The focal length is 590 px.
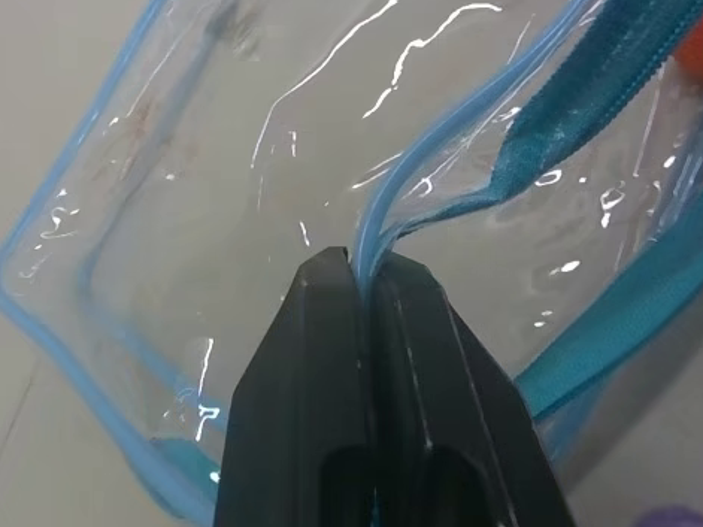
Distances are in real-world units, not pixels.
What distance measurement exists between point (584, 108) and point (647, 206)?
4.5 cm

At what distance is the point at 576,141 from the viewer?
8.2cm

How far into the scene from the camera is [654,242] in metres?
0.112

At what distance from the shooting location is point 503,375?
7.0cm

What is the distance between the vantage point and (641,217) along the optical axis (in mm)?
115

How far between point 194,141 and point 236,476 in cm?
15.6

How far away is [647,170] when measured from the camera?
0.117 metres

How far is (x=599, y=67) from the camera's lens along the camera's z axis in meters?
0.076

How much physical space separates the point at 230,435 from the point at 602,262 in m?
0.081

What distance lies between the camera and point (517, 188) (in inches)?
3.63

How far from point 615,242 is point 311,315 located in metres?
0.071

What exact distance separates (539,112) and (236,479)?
0.061 meters

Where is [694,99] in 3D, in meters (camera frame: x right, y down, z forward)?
(0.067, -0.032, 0.116)

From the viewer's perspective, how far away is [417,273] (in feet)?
0.272

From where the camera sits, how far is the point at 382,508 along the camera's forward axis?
0.227 ft

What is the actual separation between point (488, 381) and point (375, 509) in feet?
0.066

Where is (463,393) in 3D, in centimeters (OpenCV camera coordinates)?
(1.2, 1.4, 6.6)

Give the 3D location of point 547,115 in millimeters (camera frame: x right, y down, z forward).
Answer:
(27, -21, 82)
